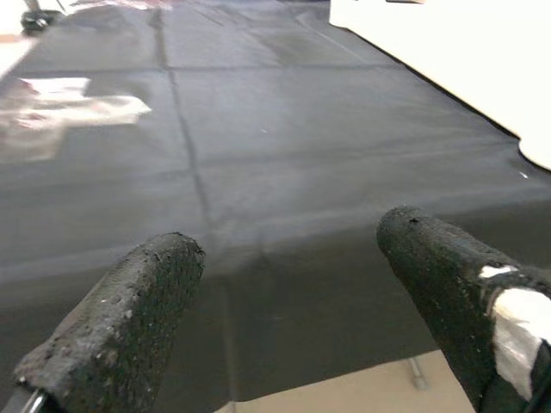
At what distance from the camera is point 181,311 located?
8.9cm

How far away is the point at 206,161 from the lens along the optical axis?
226mm

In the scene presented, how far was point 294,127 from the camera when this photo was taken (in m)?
0.276

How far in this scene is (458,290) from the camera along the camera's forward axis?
68 mm

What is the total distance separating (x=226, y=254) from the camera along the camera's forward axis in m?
0.165

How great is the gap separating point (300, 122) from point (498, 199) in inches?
5.95

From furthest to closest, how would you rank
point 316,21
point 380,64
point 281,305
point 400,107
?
point 316,21, point 380,64, point 400,107, point 281,305

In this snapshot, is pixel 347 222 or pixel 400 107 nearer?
pixel 347 222

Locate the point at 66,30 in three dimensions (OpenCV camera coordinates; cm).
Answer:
(-28.8, -23.8, 46.5)

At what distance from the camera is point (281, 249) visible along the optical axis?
17.1 cm

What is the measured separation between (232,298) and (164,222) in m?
0.051

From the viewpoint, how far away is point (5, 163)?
20.8cm

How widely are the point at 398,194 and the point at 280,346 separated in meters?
0.111

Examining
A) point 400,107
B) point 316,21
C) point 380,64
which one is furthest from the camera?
point 316,21

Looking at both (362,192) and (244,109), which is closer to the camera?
(362,192)

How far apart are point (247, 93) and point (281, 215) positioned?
0.605 feet

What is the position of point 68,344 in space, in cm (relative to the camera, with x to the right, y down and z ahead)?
(-3.4, 2.2, 5.5)

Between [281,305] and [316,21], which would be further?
[316,21]

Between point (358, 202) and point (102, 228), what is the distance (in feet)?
0.446

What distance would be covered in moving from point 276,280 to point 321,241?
3.0 cm

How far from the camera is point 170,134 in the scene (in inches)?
9.91

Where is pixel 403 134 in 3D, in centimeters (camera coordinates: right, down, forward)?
(9.8, -5.8, 27.7)

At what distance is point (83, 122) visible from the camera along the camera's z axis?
25.8cm
